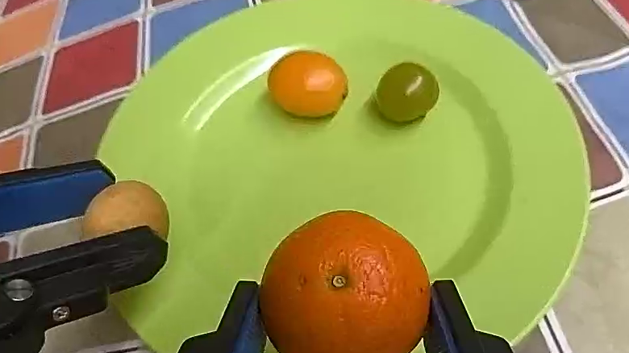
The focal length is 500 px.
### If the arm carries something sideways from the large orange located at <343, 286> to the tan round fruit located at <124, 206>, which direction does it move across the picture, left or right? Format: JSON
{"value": "left"}

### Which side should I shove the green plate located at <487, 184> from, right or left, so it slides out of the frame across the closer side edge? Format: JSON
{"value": "left"}

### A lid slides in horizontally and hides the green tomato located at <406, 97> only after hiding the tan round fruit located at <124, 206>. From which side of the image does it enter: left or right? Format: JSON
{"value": "left"}

